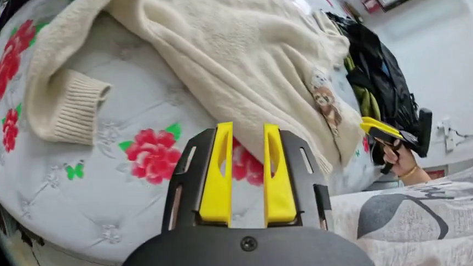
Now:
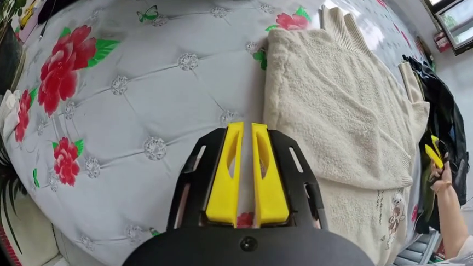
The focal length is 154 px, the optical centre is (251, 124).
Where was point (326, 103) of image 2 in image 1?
[210, 28]
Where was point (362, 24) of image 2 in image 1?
out of view
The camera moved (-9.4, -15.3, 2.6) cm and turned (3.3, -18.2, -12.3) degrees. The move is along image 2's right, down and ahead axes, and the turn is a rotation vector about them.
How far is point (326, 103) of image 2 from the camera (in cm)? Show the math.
In image 1: (210, 28)
Lens distortion: too large to triangulate
Estimated depth ≈ 28.1 cm
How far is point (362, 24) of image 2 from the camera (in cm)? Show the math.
In image 1: out of view, so can't triangulate
Estimated depth ≈ 47.9 cm
